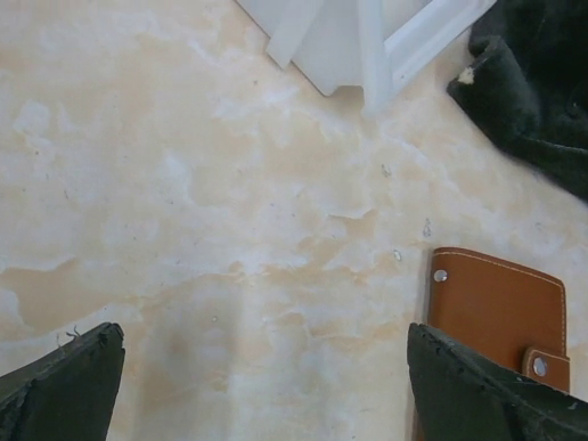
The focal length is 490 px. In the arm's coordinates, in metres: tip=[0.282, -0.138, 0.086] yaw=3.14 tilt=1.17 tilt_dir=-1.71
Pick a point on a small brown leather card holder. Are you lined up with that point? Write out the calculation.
Small brown leather card holder: pixel (498, 304)
Going straight down, the gripper lands at: (215, 361)
Offset right in the picture ≈ 0.141 m
Offset up in the picture ≈ 0.030 m
Picture right, in the arm's axes = (cos(yaw), sin(yaw)) = (cos(3.14), sin(3.14)) = (-1.000, 0.002)
Picture up, in the arm's axes = (-sin(yaw), cos(yaw)) = (-0.002, -1.000)
Move = offset right × picture right + offset up × picture up = 0.141 × (-1.000, 0.002) + 0.030 × (-0.002, -1.000) = (-0.141, -0.030) m
New position = tip + move = (0.282, -0.138) + (-0.141, -0.030) = (0.141, -0.168) m
Distance to move = √((-0.141)² + (-0.030)²) = 0.144 m
Lined up (within 0.02 m)? 0.144 ≥ 0.02, so no
